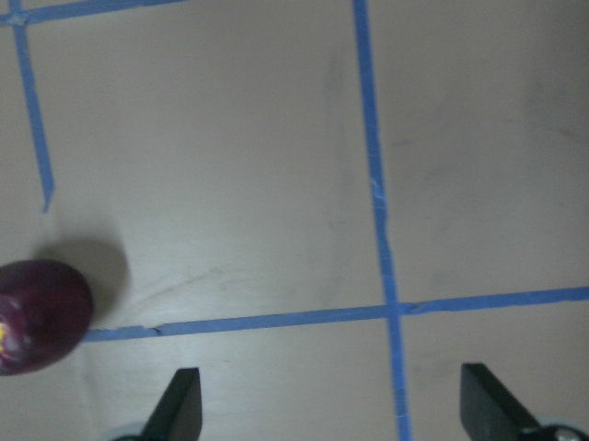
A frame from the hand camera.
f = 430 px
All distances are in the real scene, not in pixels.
line length the spot at column 540, row 215 to the spot at column 551, row 244:
2.3 centimeters
the spot at column 43, row 276 depth:
30.0 centimeters
lens-to-spot at column 551, row 244 distance:
30.0 centimeters
the spot at column 76, row 333 range from camera:
30.4 centimeters
